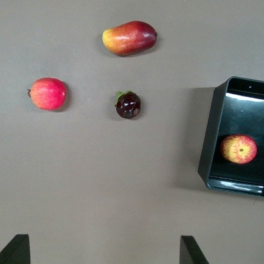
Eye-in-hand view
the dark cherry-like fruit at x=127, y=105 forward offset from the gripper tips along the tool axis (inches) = 16.8
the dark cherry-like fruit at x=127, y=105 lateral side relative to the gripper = right
